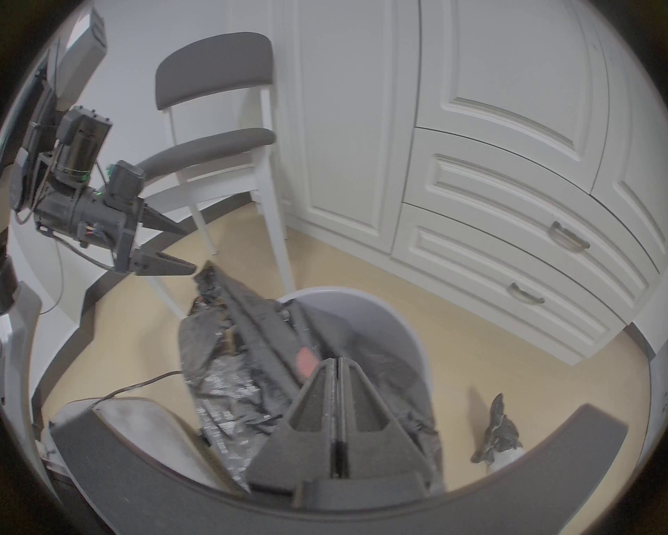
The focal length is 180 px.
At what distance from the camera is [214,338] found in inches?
5.89

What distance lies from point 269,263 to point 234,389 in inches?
22.64

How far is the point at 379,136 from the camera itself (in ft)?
1.197

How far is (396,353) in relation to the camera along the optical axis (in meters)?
0.221

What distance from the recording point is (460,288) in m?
0.462

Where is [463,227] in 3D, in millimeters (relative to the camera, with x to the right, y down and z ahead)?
(305, -96, 364)

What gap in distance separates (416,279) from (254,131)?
569 millimetres

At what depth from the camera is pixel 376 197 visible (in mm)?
473

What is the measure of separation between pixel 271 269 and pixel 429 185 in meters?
0.561

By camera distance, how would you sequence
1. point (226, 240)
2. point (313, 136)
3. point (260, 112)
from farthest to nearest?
point (226, 240)
point (260, 112)
point (313, 136)

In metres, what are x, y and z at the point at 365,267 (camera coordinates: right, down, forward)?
(0.115, -0.002, 0.639)

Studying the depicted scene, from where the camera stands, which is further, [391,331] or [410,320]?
[410,320]

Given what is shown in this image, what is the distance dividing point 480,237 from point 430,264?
0.525ft

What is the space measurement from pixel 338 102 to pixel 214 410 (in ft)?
2.015

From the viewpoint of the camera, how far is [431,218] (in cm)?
40.6

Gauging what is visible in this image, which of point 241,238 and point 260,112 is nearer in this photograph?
point 260,112

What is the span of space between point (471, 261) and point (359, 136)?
43.0 cm

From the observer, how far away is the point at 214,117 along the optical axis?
0.608 m

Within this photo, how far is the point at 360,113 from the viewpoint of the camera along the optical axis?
0.354 meters

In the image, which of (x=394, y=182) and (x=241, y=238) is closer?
(x=394, y=182)

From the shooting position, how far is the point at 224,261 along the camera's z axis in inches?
26.93

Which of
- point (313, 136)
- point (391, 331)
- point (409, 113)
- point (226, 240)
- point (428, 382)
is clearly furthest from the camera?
point (226, 240)

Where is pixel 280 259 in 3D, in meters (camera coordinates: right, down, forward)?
(-0.118, -0.019, 0.388)
